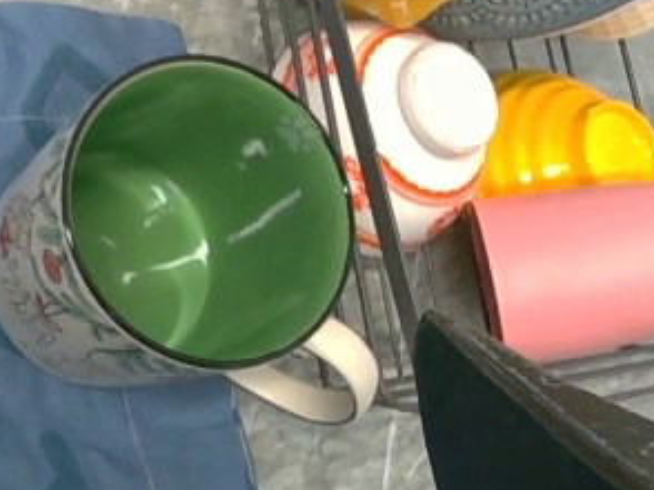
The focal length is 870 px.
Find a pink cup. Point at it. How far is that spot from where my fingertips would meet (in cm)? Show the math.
Where the fingertips would meet: at (166, 325), depth ~ 14.9 cm
Pink cup: at (597, 270), depth ~ 35.3 cm
Forward = object depth - fingertip depth = 35.3 - 14.9 = 20.4 cm
Right of the fingertips ~ 16.7 cm
Down from the fingertips ~ 0.2 cm
Straight-line distance = sqrt(forward**2 + right**2 + down**2) = sqrt(20.4**2 + 16.7**2 + 0.2**2) = 26.4 cm
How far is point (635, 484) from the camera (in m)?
0.076
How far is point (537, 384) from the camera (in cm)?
10.6
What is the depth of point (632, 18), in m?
0.450
